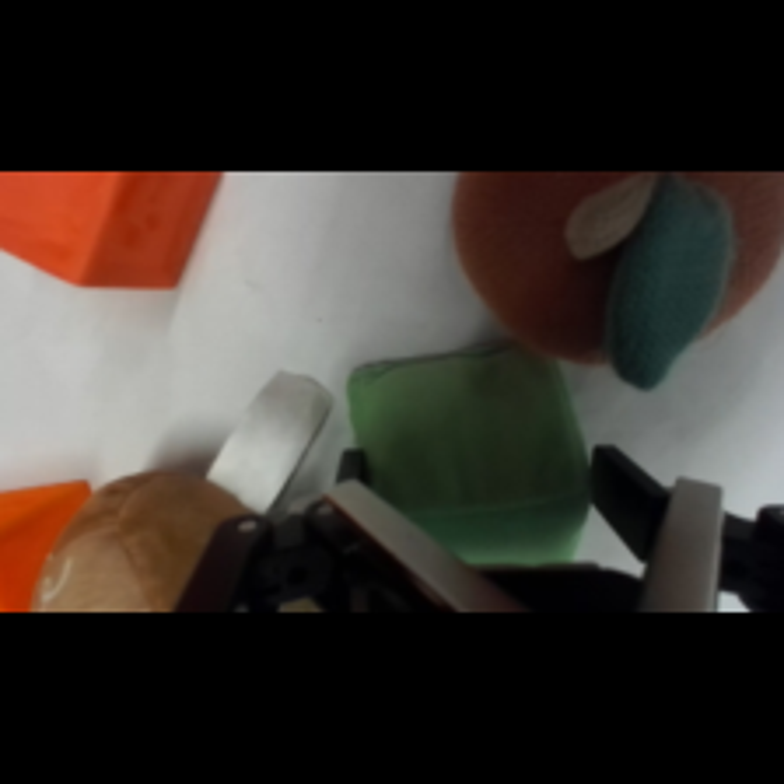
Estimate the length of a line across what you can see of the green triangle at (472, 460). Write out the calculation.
True size ≈ 7.4 cm
Endpoints: (370, 477), (581, 444)
Apparent size = √((581 − 370)² + (477 − 444)²) = 214 px
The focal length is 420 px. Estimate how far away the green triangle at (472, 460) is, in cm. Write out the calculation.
Distance from the camera = focal length × true size ÷ apparent size = 420 × 7.4 ÷ 214 = 14.5 cm
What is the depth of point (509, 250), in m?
0.11
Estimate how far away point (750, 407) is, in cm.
17.1
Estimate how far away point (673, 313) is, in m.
0.09
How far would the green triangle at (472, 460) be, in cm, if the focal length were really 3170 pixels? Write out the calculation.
Distance from the camera = focal length × true size ÷ apparent size = 3170 × 7.4 ÷ 214 = 109.6 cm
